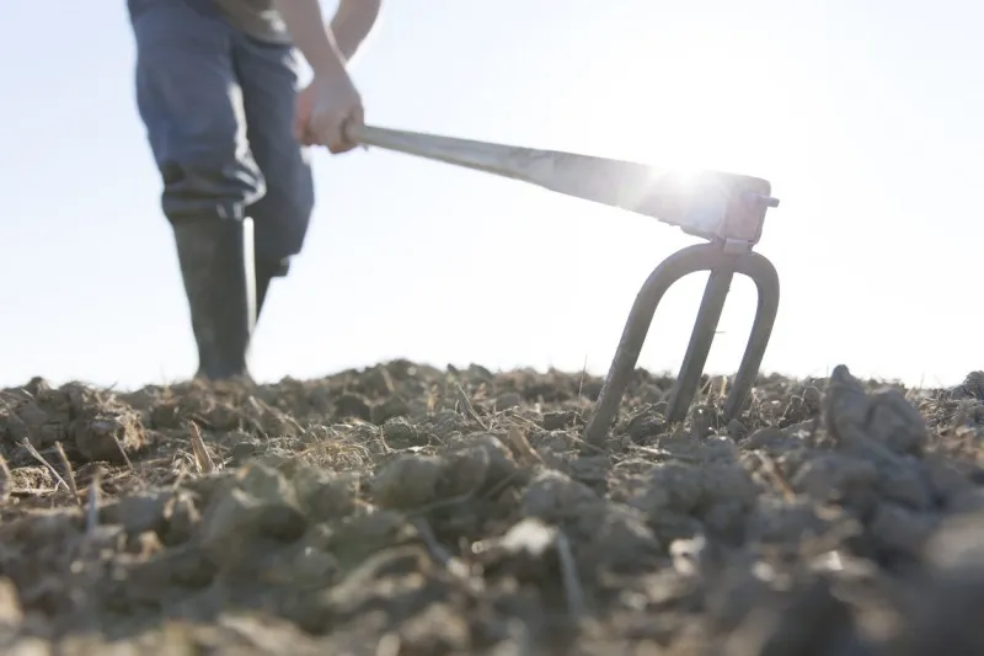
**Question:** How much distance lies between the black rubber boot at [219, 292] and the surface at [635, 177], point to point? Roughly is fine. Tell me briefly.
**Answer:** About 1.1 metres, straight-line.

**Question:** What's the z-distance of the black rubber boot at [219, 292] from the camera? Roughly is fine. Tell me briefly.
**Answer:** Its depth is about 2.8 metres.

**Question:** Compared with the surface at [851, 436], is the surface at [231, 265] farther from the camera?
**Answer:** yes

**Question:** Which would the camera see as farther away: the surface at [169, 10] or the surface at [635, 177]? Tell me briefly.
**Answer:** I'd go with the surface at [169, 10].

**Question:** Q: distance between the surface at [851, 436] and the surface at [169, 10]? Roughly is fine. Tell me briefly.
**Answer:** I get 1.8 metres.

